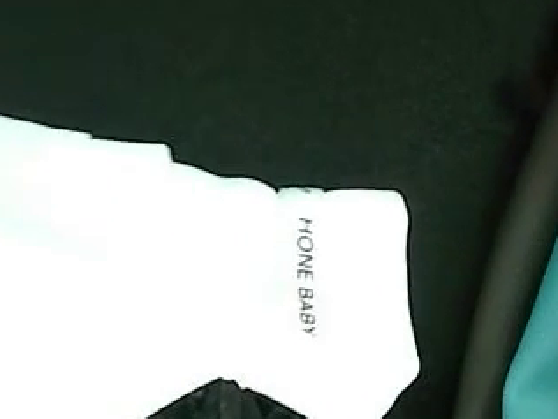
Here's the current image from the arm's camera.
Depth of point [543, 18] from the viewer? Use mm. It's roughly 194 millimetres from the lens.
I'm wondering how far point [493, 50] is from point [543, 18]. Use mm. Approximately 13 millimetres.
Tell me how far into the scene point [551, 76] sits, measured from the camera. Use mm. 194 millimetres or so.
Let me know the depth of point [92, 55]. Use mm. I'd estimate 194 millimetres.
